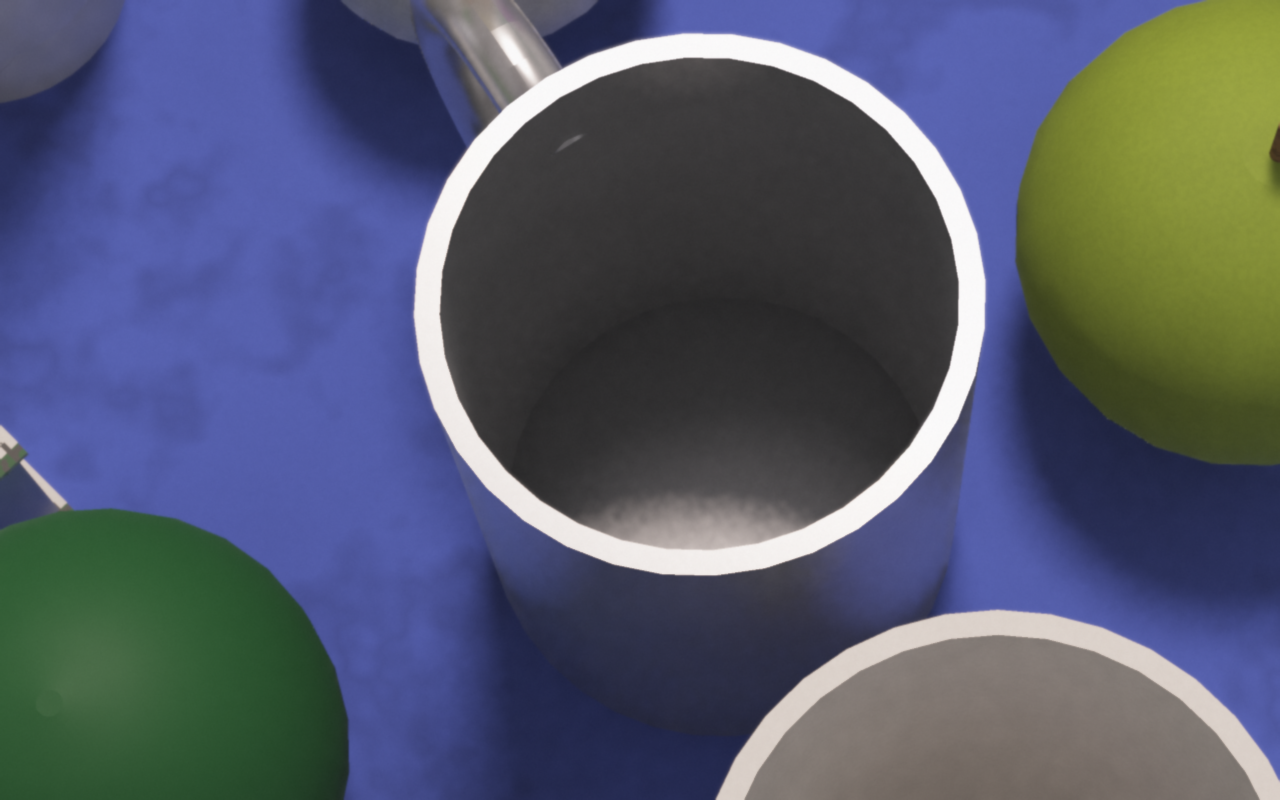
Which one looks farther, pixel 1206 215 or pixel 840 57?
pixel 840 57

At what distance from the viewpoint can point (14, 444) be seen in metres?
0.475

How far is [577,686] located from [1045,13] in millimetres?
127

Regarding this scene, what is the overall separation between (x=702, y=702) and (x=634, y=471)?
4.5 centimetres

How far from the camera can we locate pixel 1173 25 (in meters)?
0.465

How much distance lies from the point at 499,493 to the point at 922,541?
2.52 inches

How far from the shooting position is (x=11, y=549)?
446 mm

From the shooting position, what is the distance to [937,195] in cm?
41.1

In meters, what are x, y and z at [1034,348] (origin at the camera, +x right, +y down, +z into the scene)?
(0.059, -0.008, 0.506)

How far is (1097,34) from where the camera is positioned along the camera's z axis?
52.0 centimetres

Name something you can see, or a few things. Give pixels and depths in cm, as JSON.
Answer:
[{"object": "mug", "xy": [695, 356], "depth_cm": 50.4}]

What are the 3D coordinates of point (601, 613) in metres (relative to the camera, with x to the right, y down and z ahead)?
(-0.005, 0.027, 0.430)

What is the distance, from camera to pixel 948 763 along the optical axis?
0.447 m

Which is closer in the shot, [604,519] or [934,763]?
[934,763]

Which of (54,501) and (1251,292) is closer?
(1251,292)

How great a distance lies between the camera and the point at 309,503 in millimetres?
504

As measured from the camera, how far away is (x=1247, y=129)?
0.449 metres

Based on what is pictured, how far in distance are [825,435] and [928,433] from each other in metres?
0.097
